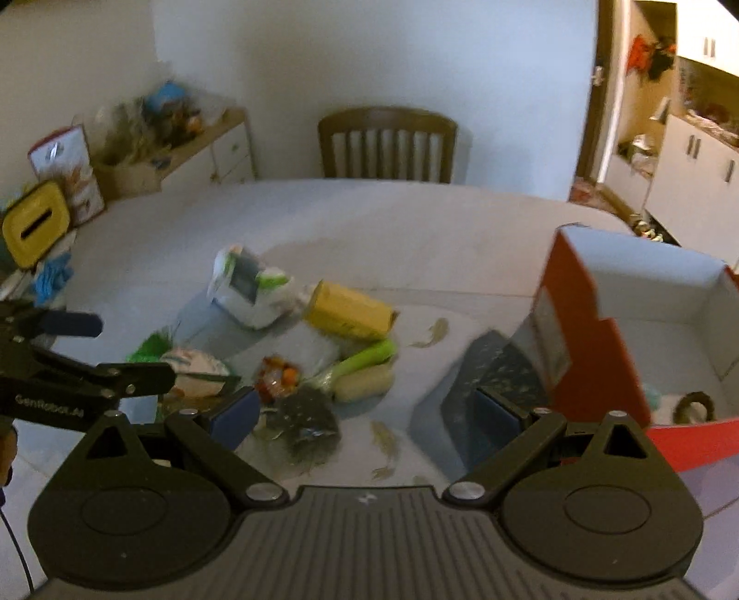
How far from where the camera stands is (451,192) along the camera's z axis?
556 millimetres

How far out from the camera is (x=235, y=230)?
0.49 meters

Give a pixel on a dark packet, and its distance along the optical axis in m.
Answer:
(310,420), 0.238 m

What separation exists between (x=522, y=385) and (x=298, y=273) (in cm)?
27.6

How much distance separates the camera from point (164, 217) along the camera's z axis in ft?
1.79

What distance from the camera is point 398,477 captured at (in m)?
0.23

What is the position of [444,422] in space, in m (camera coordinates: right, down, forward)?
(0.062, 0.091, 0.261)

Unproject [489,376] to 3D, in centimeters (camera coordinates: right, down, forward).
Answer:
(11.0, 6.0, 29.1)

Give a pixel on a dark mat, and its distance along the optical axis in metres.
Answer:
[494, 374], 0.292 metres

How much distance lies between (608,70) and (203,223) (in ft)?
10.40

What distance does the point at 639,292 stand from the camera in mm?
303

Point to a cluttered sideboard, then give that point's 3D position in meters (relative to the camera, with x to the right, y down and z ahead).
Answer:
[194, 139], at (-0.529, -0.526, 0.884)

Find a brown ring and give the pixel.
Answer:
(693,404)

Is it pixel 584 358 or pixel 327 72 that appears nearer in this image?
pixel 584 358

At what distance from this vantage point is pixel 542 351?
0.30m

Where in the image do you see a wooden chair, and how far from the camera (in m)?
[388, 143], 1.078 m

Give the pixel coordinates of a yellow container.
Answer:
(35, 226)

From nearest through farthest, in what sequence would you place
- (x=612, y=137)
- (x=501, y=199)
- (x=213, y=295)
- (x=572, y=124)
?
(x=213, y=295) → (x=501, y=199) → (x=572, y=124) → (x=612, y=137)

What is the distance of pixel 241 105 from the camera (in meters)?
1.06

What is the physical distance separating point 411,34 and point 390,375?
1.13 meters

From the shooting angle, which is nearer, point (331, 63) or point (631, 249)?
point (631, 249)

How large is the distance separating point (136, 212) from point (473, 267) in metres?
0.65

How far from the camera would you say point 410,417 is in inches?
10.47
